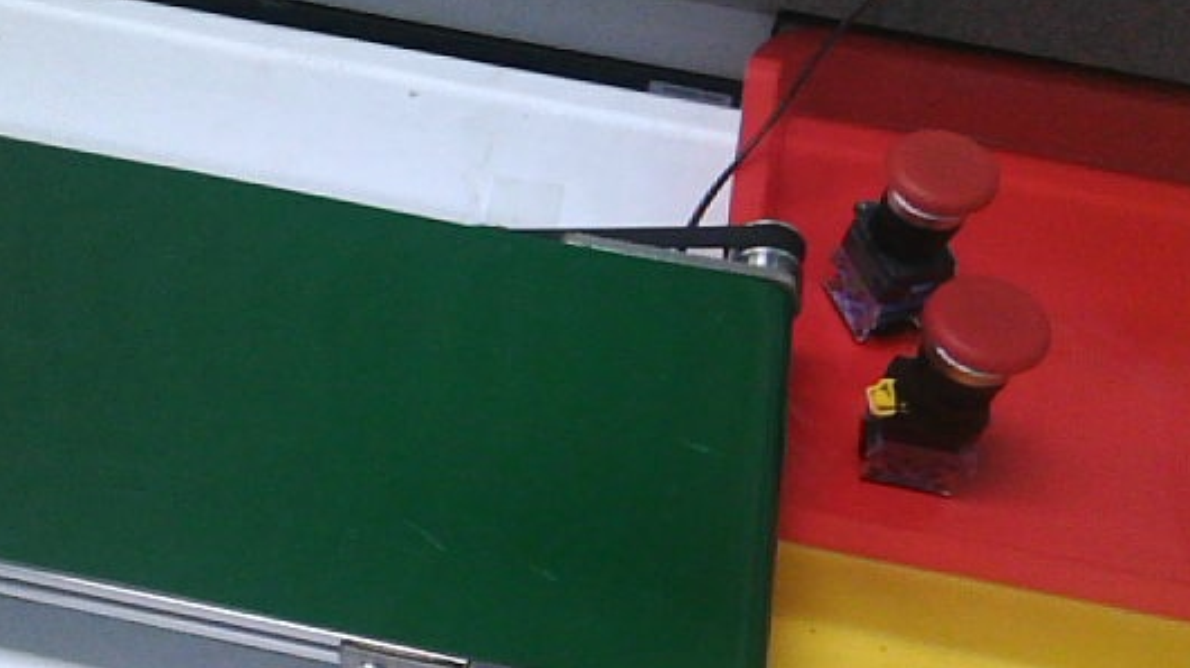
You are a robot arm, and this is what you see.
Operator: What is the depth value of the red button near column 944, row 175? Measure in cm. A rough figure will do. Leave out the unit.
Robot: 37
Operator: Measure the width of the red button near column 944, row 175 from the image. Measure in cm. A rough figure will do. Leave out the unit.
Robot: 4
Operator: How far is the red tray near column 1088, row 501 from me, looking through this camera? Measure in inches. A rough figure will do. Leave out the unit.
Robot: 16
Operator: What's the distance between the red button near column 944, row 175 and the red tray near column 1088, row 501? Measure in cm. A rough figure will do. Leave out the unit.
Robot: 13
